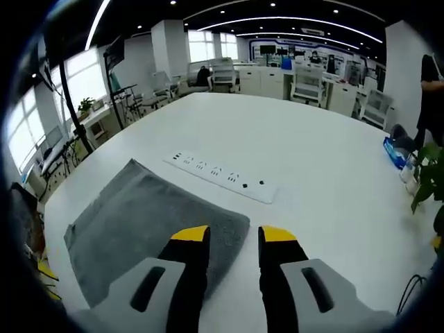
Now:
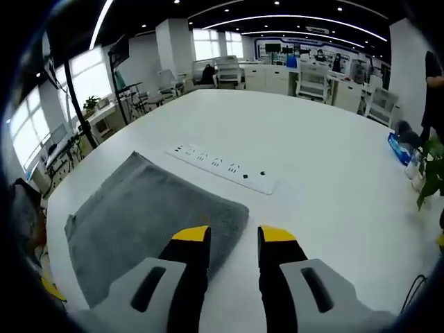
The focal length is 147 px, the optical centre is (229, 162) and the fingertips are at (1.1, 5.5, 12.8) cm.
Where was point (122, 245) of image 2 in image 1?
[123, 254]
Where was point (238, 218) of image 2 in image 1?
[240, 229]
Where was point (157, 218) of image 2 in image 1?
[158, 228]
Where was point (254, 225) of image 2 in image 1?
[256, 234]
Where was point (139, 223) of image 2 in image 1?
[140, 232]
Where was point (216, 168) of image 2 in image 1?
[215, 178]
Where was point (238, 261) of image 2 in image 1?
[241, 269]
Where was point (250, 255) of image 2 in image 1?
[251, 263]
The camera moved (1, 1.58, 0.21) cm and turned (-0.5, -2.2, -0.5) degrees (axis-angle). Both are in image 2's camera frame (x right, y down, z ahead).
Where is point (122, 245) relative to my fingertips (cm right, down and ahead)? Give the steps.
Same point in image 1: (123, 254)
Lens distortion: too large to triangulate
Depth ≈ 17.2 cm
Right of the camera ≈ -18.5 cm
Down from the camera ≈ 14.5 cm
From the fingertips = (right, down, depth) − fingertips = (-18.5, 14.5, 17.2) − (1.1, 5.5, 12.8) = (-19.6, 9.0, 4.4) cm
Would the fingertips close on that exact spot? no
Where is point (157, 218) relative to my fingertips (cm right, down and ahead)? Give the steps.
Same point in image 1: (158, 228)
Lens distortion: too large to triangulate
Depth ≈ 21.8 cm
Right of the camera ≈ -12.5 cm
Down from the camera ≈ 9.8 cm
From the fingertips = (right, down, depth) − fingertips = (-12.5, 9.8, 21.8) − (1.1, 5.5, 12.8) = (-13.6, 4.3, 9.0) cm
Would the fingertips close on that exact spot? no
